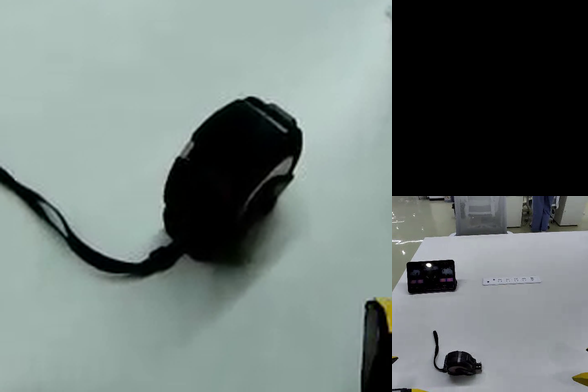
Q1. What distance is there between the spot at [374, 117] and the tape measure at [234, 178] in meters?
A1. 0.286 metres

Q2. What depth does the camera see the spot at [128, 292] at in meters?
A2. 0.216 metres

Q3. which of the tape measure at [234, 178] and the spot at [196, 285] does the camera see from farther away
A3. the spot at [196, 285]

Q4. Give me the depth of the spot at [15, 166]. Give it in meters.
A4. 0.253 metres

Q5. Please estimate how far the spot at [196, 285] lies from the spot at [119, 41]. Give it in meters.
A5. 0.285 metres

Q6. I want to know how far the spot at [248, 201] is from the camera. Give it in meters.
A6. 0.199 metres

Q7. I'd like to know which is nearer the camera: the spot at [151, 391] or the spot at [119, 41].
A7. the spot at [151, 391]

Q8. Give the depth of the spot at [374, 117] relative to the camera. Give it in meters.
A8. 0.394 metres

